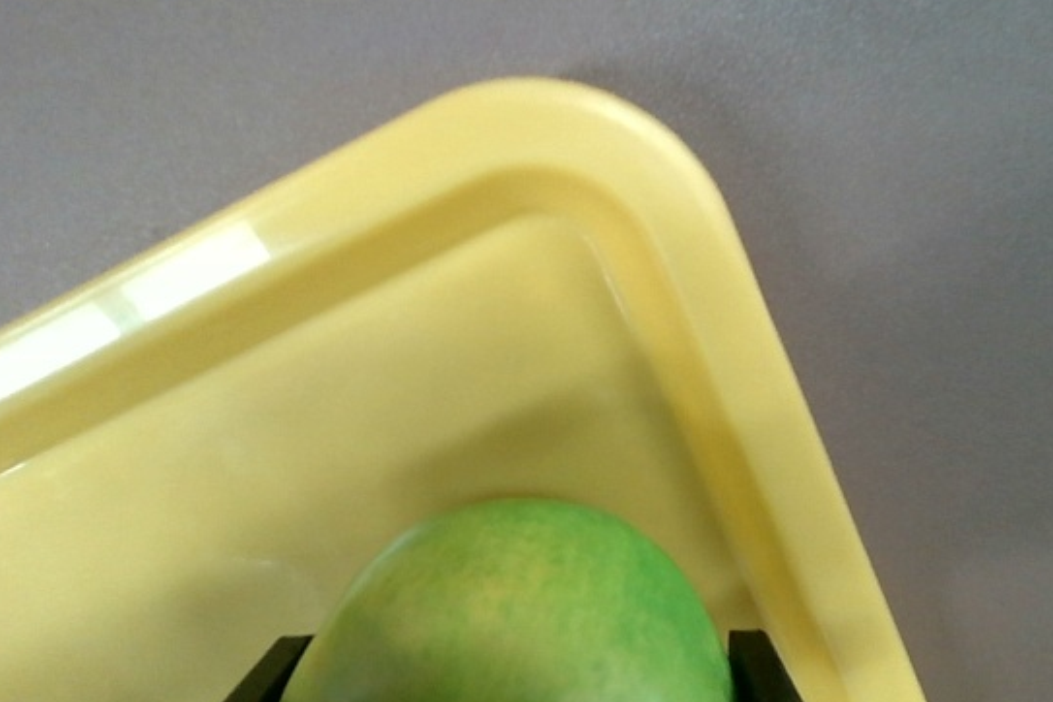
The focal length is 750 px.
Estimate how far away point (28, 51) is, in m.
0.149
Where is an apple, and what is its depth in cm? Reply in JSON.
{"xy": [518, 679], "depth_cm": 10.8}
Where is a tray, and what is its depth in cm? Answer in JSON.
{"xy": [501, 297], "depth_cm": 15.4}
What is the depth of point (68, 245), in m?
0.160
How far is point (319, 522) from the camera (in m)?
0.171
